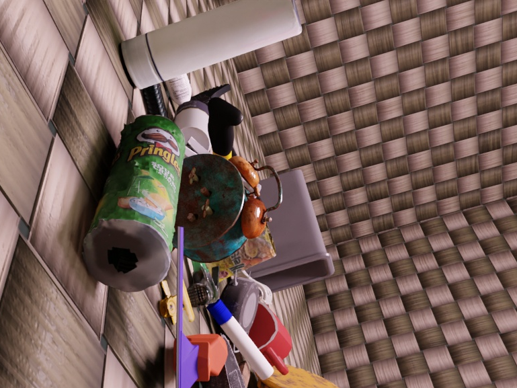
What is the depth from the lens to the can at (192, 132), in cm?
98.3
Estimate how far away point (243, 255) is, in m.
0.924
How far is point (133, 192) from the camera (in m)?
0.537
